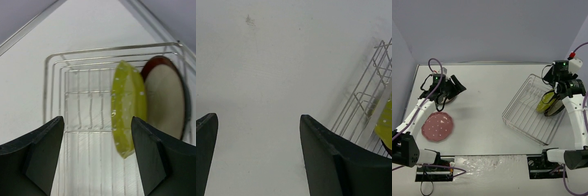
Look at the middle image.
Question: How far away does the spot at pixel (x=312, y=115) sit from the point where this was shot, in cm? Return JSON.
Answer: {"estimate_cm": 45.2}

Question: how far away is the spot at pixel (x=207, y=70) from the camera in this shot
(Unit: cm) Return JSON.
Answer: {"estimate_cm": 28.9}

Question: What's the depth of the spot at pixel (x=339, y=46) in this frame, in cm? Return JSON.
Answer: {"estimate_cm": 48.2}

